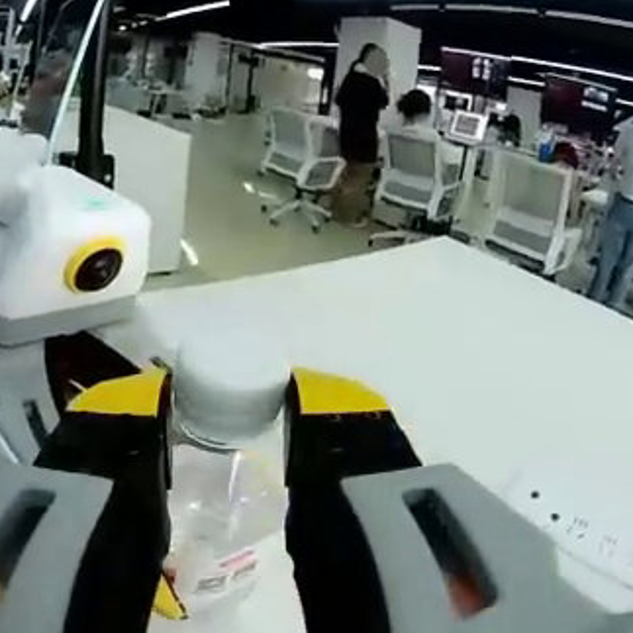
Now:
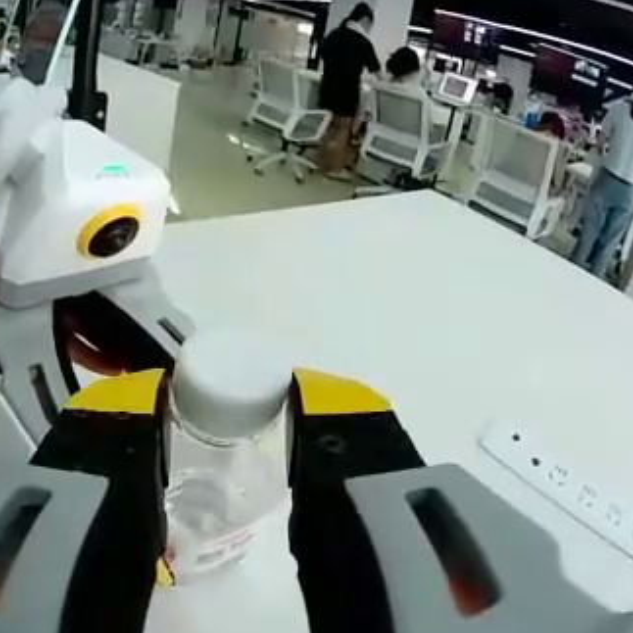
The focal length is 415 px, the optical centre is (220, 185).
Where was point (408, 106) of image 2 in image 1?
[421, 149]
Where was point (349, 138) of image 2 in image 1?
[364, 184]
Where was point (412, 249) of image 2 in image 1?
[427, 300]
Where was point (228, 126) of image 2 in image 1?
[242, 175]
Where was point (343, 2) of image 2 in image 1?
[351, 46]
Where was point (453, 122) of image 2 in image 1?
[466, 160]
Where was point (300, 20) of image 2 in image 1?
[310, 65]
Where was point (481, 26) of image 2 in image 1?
[488, 61]
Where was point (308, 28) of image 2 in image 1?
[318, 73]
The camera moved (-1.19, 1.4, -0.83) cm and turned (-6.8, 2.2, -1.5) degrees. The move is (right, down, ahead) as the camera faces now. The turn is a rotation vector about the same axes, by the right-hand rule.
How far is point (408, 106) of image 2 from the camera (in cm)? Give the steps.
Match in image 1: (421, 149)
Lens distortion: too large to triangulate
Depth: about 245.5 cm
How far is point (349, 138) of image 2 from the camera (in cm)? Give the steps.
Match in image 1: (364, 184)
Lens distortion: too large to triangulate
Depth: about 310.1 cm
